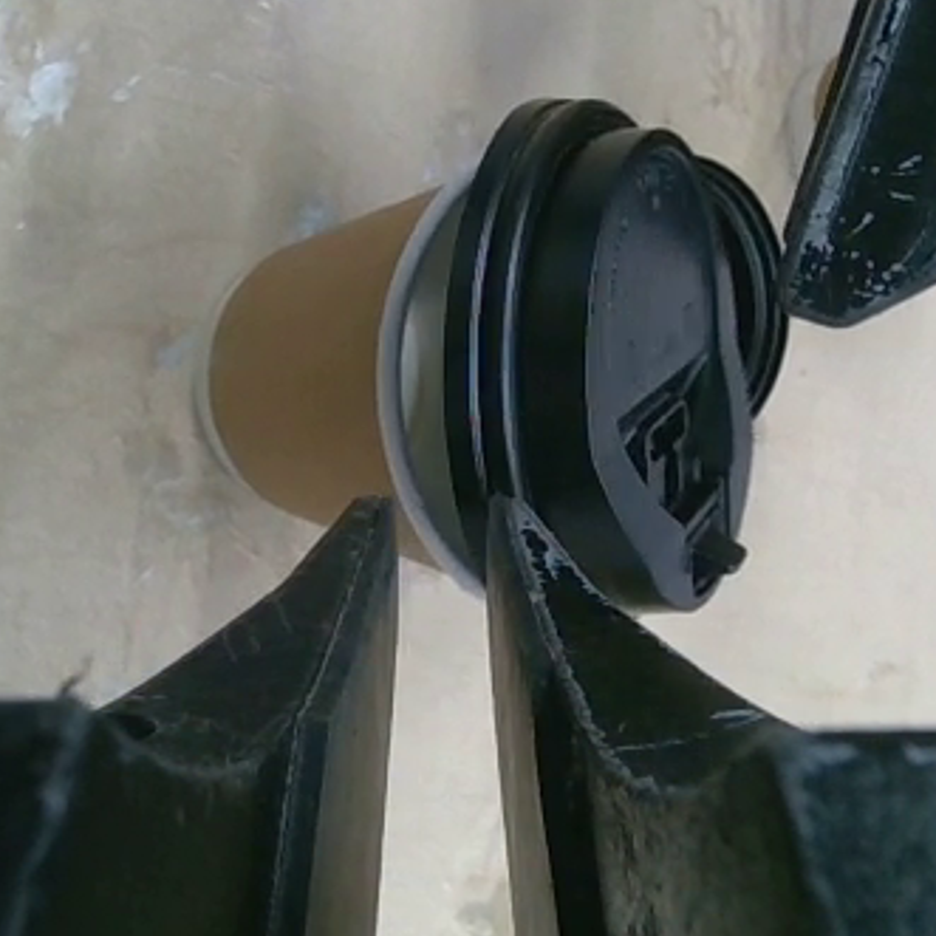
the lid at <595, 391> distance (gripper tips) (millimetres): 30
